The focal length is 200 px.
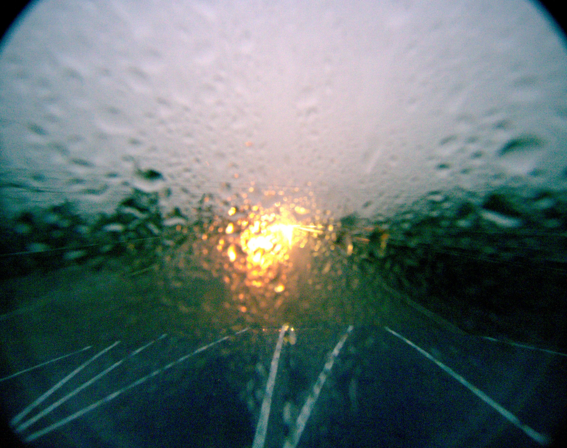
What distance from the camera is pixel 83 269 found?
27.3ft

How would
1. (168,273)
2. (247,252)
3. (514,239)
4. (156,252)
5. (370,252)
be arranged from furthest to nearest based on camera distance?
(514,239)
(156,252)
(247,252)
(370,252)
(168,273)

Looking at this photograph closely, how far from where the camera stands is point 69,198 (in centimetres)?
7975

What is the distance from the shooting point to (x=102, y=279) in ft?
21.9

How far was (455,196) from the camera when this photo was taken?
89.9 ft

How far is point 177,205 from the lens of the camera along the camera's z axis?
71.2ft

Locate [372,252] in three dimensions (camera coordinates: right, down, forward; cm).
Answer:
(411, 122, 935)

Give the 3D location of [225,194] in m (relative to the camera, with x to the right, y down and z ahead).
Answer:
(-12.59, -6.69, 42.40)

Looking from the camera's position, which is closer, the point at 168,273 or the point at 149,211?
the point at 168,273

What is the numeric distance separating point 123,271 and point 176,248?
24.7 ft

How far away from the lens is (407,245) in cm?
748

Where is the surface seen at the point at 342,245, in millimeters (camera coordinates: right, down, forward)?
(3632, 1237, 12602)

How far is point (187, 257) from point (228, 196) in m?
37.7

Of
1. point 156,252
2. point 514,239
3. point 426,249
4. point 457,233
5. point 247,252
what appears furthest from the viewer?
point 457,233

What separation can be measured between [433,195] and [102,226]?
70033 millimetres

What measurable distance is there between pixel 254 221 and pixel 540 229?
62.0 meters

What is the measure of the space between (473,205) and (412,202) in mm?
7239

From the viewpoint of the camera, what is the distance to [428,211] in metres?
34.0

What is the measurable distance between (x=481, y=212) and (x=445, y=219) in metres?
3.79

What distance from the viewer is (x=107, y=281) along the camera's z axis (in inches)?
249

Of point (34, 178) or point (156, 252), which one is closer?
point (156, 252)

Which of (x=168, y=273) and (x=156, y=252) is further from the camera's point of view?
(x=156, y=252)

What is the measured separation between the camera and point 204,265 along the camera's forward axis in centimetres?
834
